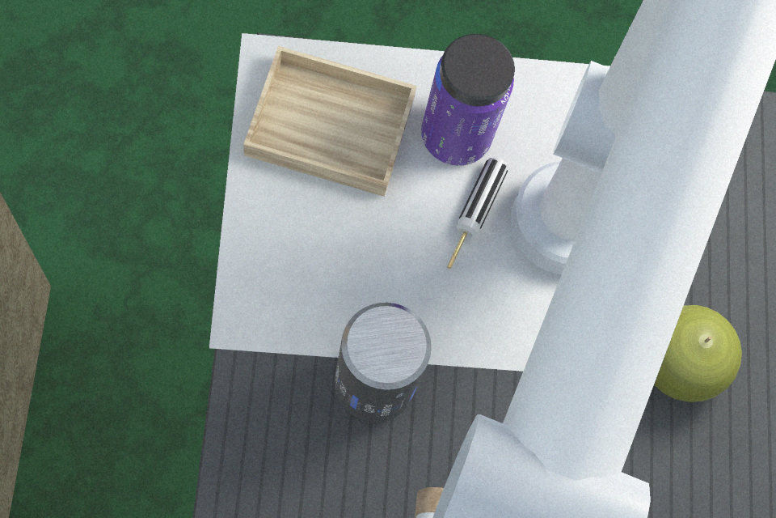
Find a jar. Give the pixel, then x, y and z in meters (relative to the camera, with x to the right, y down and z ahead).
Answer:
(467,99), at (0.062, -0.125, 0.978)

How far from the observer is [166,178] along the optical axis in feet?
6.582

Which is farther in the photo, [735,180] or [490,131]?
[735,180]

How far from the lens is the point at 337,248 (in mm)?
1061

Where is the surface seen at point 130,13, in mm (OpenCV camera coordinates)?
(-432, -412, 2099)

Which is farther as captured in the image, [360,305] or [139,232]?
[139,232]

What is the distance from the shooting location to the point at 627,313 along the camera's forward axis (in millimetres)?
528

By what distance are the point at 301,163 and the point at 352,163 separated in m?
0.047

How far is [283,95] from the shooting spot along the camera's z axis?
3.612 feet

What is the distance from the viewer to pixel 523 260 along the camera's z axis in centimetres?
107.2

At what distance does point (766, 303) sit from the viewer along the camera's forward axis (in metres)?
1.078

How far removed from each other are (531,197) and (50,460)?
1.062 meters

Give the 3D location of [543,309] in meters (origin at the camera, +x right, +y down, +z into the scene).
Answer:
(0.132, 0.043, 1.058)

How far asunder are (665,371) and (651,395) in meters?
0.055

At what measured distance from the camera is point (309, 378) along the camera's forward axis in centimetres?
102.2

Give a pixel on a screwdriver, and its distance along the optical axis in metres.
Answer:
[480, 201], 1.065 metres

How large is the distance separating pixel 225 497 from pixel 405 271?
0.239 metres

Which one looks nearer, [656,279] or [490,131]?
[656,279]

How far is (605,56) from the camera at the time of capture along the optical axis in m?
2.150
